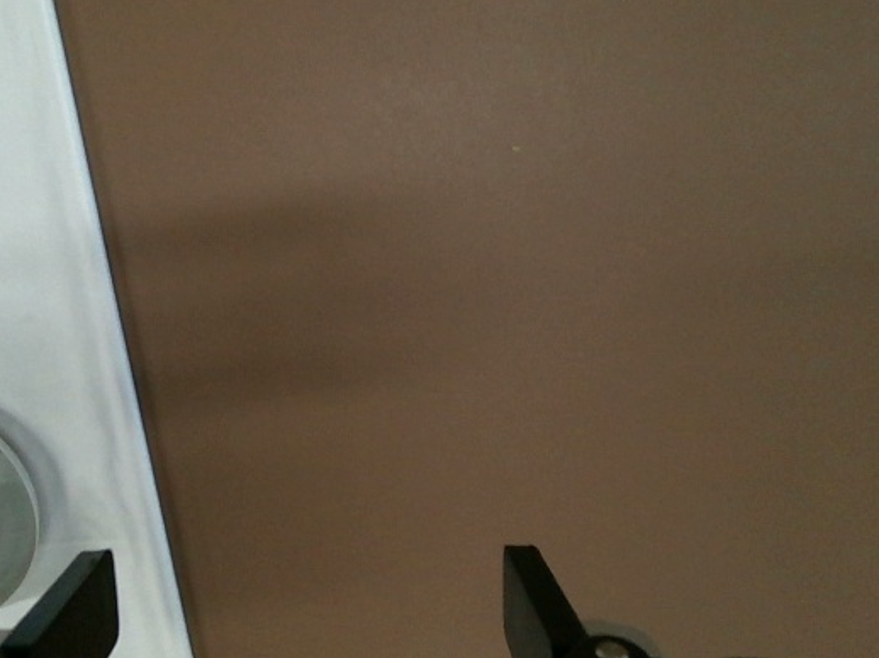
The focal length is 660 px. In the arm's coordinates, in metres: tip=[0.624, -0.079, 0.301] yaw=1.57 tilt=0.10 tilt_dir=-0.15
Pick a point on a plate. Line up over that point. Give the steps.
Plate: at (4, 496)
Spot straight below the gripper: (339, 313)
Error right in the image ≈ -0.252 m
Error up in the image ≈ -0.134 m
Image right, in the arm's axes = (cos(yaw), sin(yaw)) = (cos(1.57), sin(1.57)) = (0.001, 1.000)
Image up, in the arm's axes = (-sin(yaw), cos(yaw)) = (-1.000, 0.001)
Move = error right × image right + error up × image up = -0.252 × (0.001, 1.000) + (-0.134) × (-1.000, 0.001) = (0.134, -0.252) m
Goal = tip + move = (0.624, -0.079) + (0.134, -0.252) = (0.758, -0.331) m
Distance to move = √(0.134² + (-0.252)²) = 0.285 m
Already lined up (within 0.02 m)? 0.285 ≥ 0.02, so no
